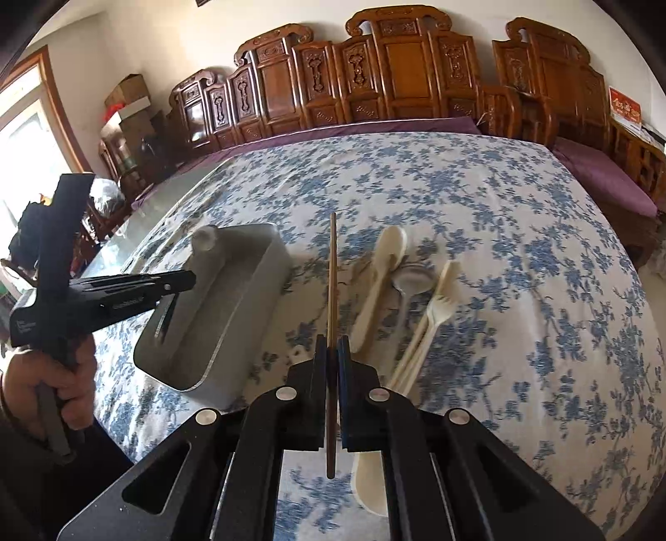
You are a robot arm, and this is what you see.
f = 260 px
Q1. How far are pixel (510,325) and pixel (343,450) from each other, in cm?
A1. 18.3 centimetres

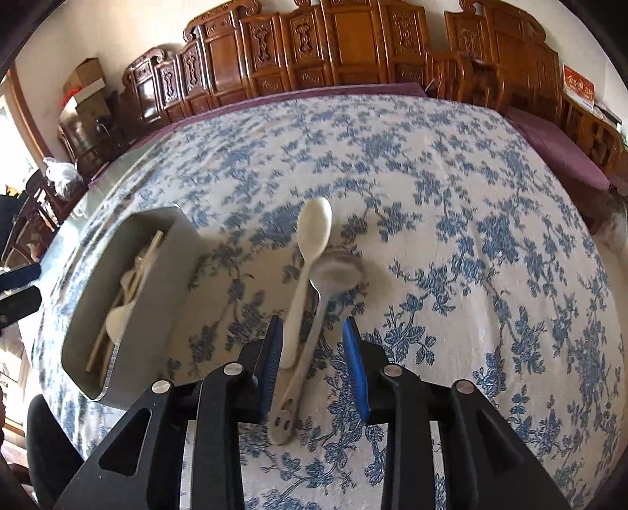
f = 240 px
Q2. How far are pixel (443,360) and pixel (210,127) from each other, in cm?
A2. 67.1 centimetres

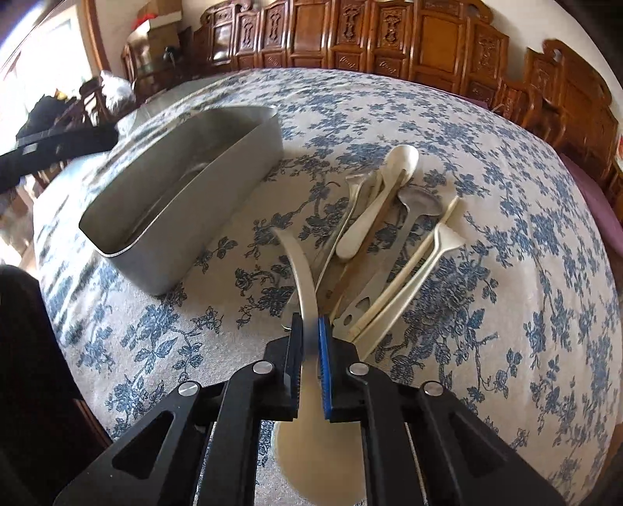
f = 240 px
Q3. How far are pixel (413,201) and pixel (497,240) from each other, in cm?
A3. 8.8 centimetres

